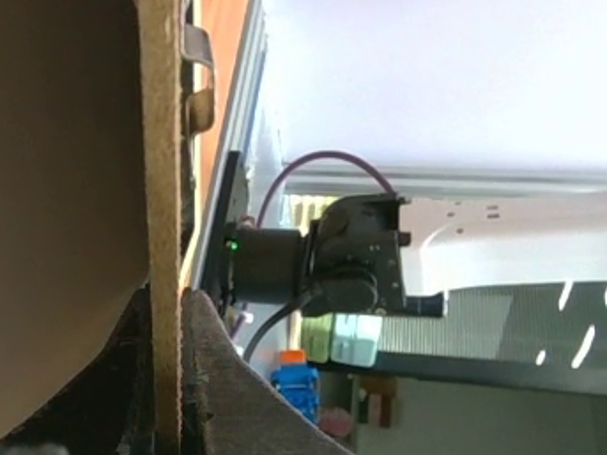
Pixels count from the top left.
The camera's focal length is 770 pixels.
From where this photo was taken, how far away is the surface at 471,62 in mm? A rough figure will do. 854 mm
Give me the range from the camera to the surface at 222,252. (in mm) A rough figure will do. 613 mm
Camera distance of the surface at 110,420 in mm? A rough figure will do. 81 mm
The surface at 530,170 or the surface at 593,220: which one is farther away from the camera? the surface at 530,170
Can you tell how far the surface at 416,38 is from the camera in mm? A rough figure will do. 830 mm
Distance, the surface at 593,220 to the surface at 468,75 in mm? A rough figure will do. 347 mm
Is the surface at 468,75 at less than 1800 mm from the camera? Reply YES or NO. YES
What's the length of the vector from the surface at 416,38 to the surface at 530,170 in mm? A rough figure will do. 257 mm
